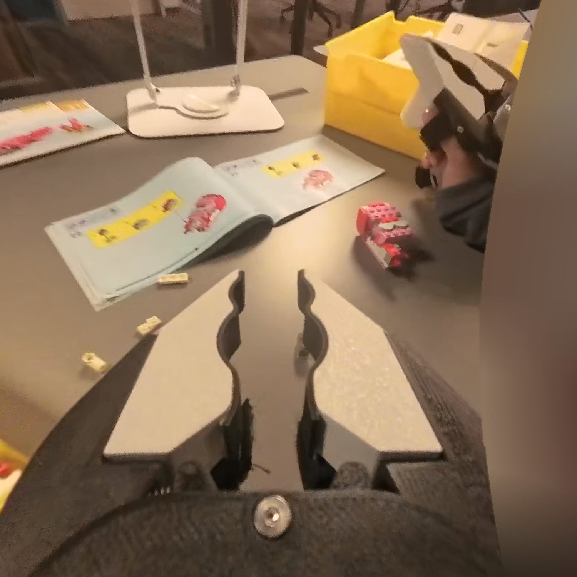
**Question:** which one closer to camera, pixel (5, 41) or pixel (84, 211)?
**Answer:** Pixel (84, 211) is in front.

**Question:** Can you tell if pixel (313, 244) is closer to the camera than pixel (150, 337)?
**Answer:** No

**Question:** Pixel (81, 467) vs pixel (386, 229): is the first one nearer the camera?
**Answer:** Yes

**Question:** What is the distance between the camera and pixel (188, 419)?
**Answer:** Roughly 7 cm from the viewpoint.

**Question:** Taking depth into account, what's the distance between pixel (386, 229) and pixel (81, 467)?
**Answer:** I get 28 cm.

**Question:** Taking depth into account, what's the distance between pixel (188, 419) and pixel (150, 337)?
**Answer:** roughly 3 cm

